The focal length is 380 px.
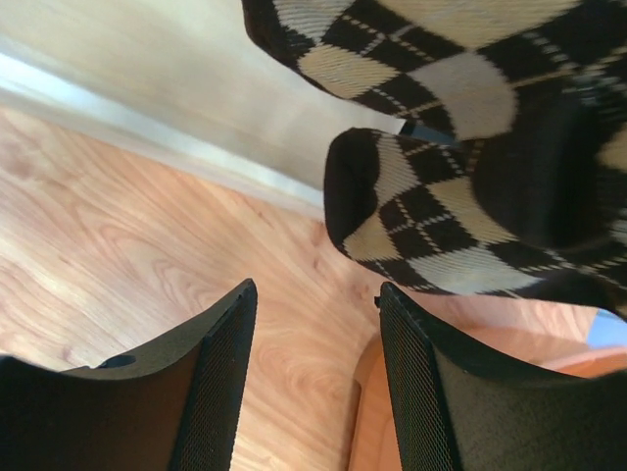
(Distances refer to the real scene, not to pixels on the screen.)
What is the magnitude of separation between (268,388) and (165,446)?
30.0cm

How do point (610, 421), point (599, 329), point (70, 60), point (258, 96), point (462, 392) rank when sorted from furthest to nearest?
point (599, 329) > point (258, 96) > point (70, 60) > point (462, 392) > point (610, 421)

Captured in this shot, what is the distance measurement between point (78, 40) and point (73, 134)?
0.184 feet

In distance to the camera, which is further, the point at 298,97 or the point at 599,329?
the point at 599,329

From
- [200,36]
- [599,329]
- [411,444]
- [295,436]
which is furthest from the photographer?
[599,329]

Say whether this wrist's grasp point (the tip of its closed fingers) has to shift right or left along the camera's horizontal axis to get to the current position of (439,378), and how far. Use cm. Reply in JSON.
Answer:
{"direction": "right", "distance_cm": 2.5}

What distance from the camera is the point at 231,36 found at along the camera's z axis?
0.943ft

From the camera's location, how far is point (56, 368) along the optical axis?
24.5cm

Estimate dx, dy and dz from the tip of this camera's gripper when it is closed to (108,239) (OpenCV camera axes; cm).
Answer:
(-14.1, -1.9, 10.6)

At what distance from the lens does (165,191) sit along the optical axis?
0.275 m

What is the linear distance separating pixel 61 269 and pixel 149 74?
0.460ft

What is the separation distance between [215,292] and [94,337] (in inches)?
3.47

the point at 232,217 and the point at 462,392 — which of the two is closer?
the point at 462,392

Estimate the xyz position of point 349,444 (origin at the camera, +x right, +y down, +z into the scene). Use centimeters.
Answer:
(3.2, 22.9, 42.1)

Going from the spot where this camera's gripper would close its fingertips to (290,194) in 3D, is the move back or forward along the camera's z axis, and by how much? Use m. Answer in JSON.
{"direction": "forward", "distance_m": 0.131}

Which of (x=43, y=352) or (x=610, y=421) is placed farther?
(x=43, y=352)

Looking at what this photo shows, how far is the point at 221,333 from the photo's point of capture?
9.6 cm

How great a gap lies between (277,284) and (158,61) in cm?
19.6

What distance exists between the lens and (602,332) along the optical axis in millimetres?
923

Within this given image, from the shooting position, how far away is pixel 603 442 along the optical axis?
0.121 feet

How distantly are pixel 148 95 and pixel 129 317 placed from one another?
15.4 centimetres

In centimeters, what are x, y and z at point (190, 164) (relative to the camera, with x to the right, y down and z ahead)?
(-8.7, -4.9, 25.5)

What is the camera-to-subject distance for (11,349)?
0.229 meters

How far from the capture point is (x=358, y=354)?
1.363 ft

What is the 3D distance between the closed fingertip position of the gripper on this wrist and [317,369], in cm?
25.9

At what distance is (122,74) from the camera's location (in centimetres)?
24.6

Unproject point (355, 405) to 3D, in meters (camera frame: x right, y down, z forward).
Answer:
(0.039, 0.184, 0.420)
